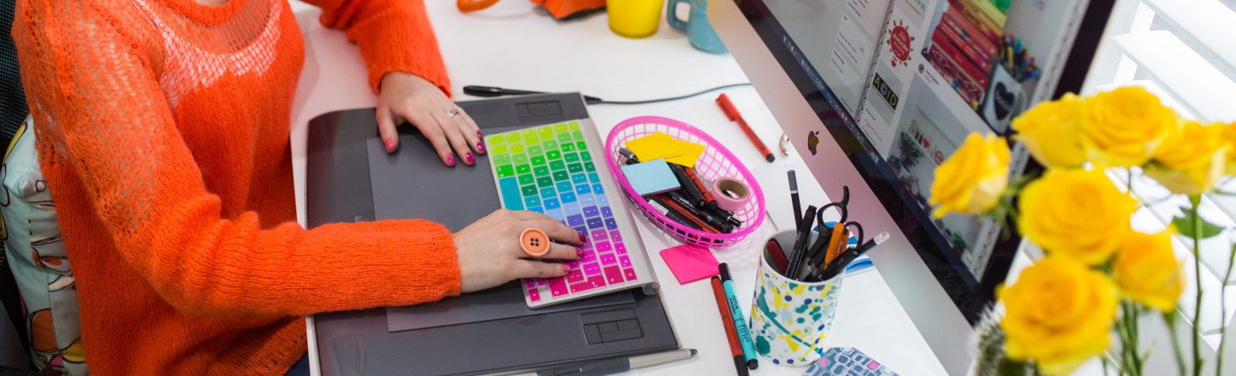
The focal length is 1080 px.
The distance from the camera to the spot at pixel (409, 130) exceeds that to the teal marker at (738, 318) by 24 cm.
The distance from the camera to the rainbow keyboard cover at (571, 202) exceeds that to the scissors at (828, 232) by 21 cm.
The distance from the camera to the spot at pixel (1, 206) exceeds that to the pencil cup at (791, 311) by 16 cm.
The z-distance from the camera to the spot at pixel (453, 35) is 165 cm.
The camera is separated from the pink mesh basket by 136 cm.
